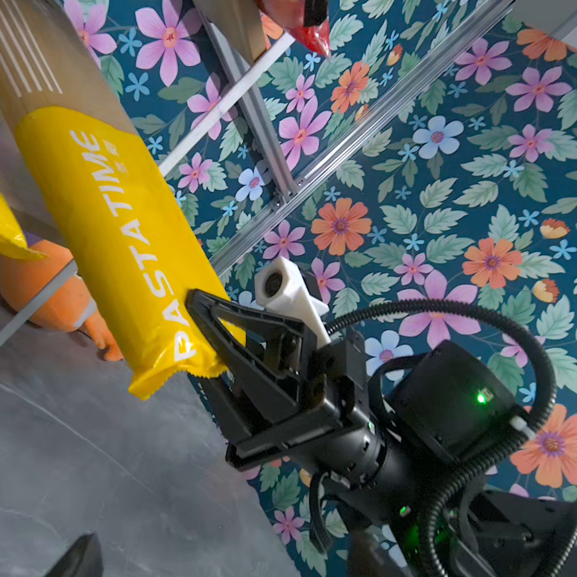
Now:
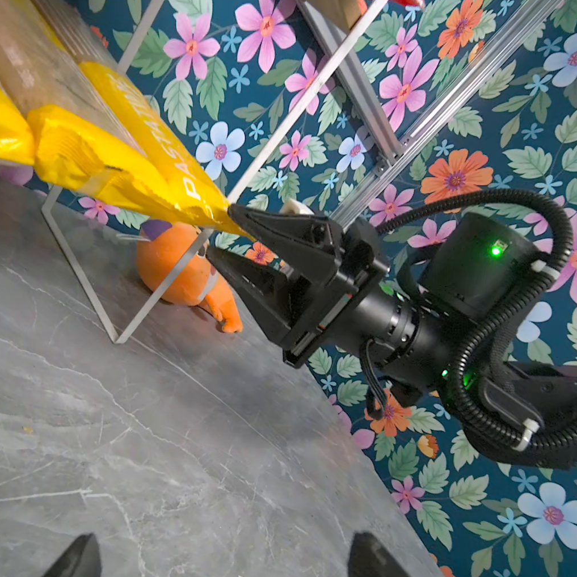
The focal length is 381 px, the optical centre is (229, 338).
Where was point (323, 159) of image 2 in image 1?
[223, 186]
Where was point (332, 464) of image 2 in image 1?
[218, 506]
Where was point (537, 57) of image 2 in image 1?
[408, 129]
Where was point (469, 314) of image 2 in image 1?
moved
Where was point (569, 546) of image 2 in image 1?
hidden
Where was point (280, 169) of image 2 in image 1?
[179, 189]
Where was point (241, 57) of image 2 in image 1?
[140, 63]
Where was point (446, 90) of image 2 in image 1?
[336, 141]
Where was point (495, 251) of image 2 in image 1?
moved
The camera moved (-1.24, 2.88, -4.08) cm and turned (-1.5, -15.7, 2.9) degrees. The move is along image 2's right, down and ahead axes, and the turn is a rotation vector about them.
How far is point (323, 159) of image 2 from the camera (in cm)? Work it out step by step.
In image 1: (223, 186)
Lens distortion: small, but non-square pixels can throw off triangulation
Depth by eye ≈ 73.7 cm
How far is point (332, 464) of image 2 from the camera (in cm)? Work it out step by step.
In image 1: (218, 506)
Lens distortion: small, but non-square pixels can throw off triangulation
Depth by eye ≈ 58.0 cm
